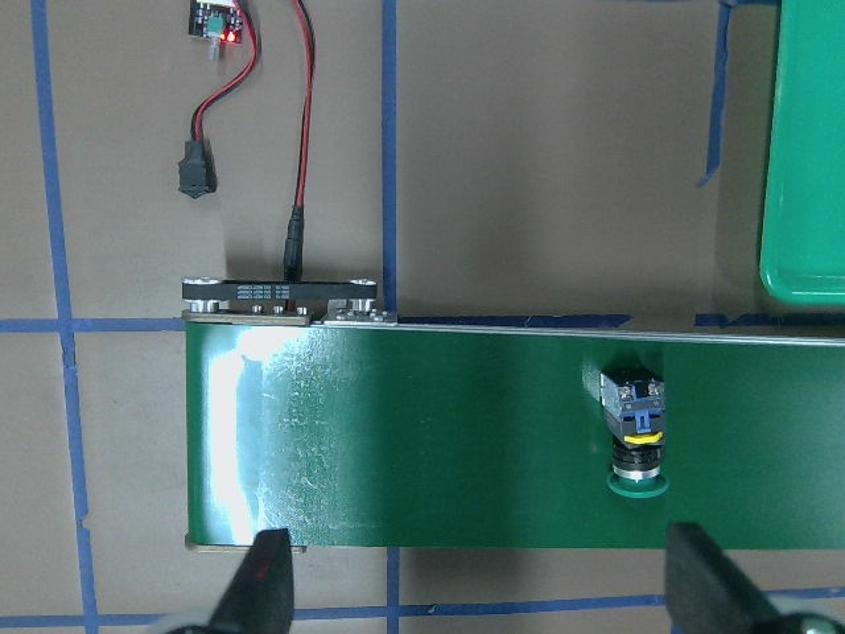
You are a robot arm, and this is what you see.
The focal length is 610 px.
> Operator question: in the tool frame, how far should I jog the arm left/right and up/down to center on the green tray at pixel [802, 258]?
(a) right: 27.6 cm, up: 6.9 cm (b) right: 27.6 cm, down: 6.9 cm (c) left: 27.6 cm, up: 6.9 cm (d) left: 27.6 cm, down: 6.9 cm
a
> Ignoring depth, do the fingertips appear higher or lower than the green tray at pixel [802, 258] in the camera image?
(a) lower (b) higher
a
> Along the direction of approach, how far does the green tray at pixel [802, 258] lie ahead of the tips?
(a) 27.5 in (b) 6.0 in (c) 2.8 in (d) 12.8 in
d
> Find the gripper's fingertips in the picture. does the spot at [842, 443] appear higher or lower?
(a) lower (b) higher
b
